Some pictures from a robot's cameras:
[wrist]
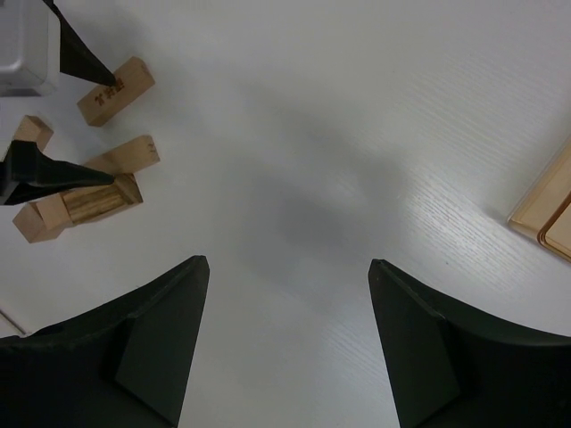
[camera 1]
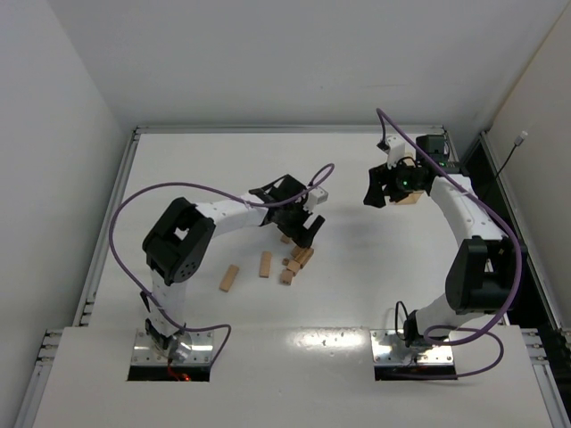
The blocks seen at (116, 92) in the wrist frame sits 31.6 cm from the camera.
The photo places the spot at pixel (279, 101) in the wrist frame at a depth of 29.5 cm.
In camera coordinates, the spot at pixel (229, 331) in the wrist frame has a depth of 33.1 cm.
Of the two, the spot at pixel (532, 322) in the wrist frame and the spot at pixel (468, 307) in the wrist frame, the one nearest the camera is the spot at pixel (468, 307) in the wrist frame.
